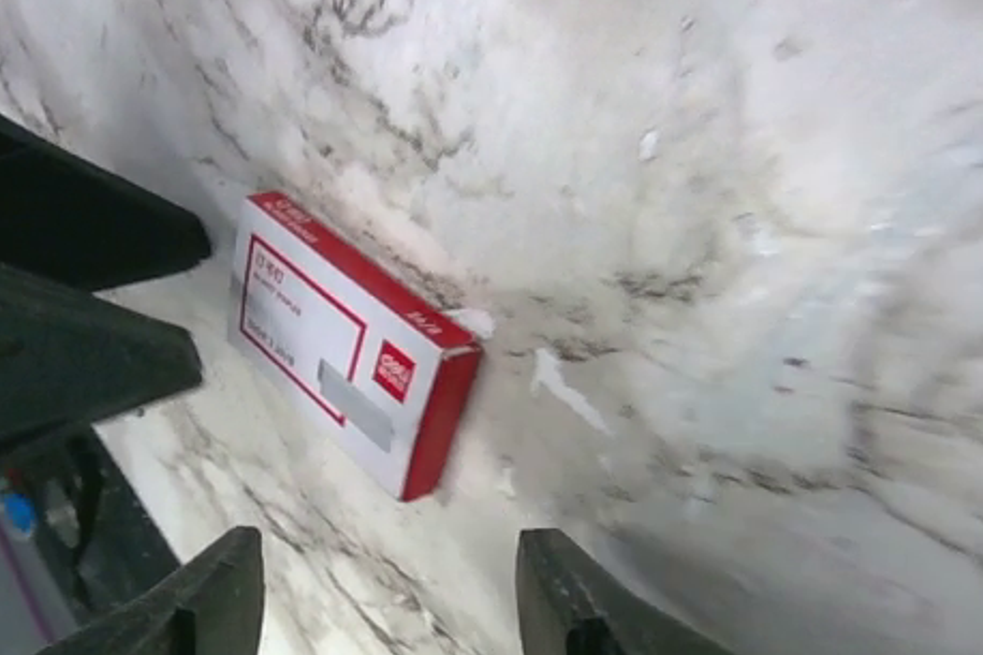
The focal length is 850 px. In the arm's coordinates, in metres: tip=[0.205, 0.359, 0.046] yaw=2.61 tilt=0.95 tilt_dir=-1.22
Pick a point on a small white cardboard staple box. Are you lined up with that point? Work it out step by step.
Small white cardboard staple box: pixel (378, 368)
Spot straight below the gripper: (511, 491)
Offset right in the picture ≈ -0.026 m
Offset up in the picture ≈ 0.023 m
Picture right, in the arm's axes = (cos(yaw), sin(yaw)) = (cos(2.61), sin(2.61)) = (-0.862, 0.507)
Picture up, in the arm's axes = (-sin(yaw), cos(yaw)) = (-0.507, -0.862)
Move = offset right · picture right + offset up · picture up = -0.026 · (-0.862, 0.507) + 0.023 · (-0.507, -0.862) = (0.011, -0.033) m
New position = tip + move = (0.205, 0.359) + (0.011, -0.033) = (0.216, 0.326) m
Distance to move = √(0.011² + (-0.033)²) = 0.035 m
Lined up (within 0.02 m)? 0.035 ≥ 0.02, so no
